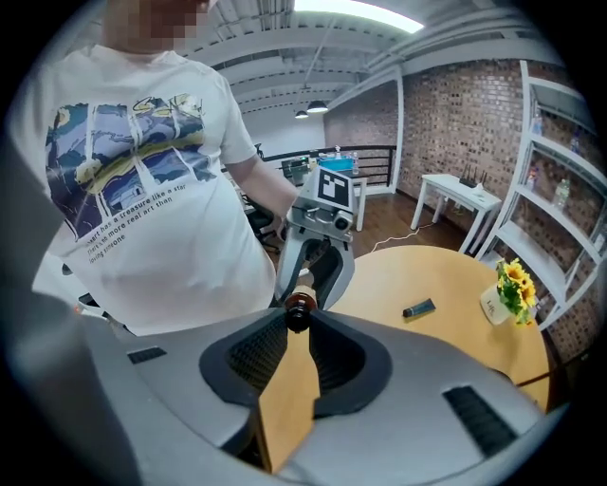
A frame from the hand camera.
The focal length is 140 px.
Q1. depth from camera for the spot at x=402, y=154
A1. 225.6 cm.

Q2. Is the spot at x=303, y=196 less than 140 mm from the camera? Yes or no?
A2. No.

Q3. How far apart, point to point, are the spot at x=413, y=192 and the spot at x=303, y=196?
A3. 310.5 cm.

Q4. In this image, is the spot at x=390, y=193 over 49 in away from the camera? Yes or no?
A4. Yes.

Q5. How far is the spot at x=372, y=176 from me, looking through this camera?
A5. 271.4 cm.

